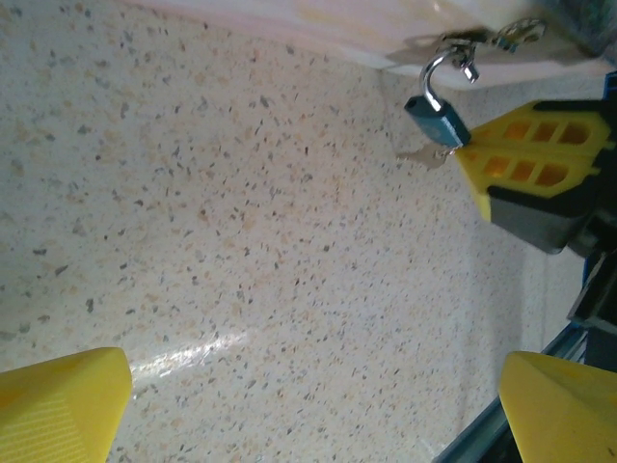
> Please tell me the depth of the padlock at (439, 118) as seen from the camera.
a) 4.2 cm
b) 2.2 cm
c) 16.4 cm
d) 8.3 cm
c)
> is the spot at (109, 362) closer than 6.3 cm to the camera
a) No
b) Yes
a)
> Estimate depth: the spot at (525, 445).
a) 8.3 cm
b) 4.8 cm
a)
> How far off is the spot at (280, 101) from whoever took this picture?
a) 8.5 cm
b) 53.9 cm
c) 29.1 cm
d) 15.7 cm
d)
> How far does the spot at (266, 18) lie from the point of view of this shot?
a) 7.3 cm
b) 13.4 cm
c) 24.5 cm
b)
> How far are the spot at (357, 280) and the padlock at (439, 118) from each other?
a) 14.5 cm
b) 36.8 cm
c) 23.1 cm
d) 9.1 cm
d)
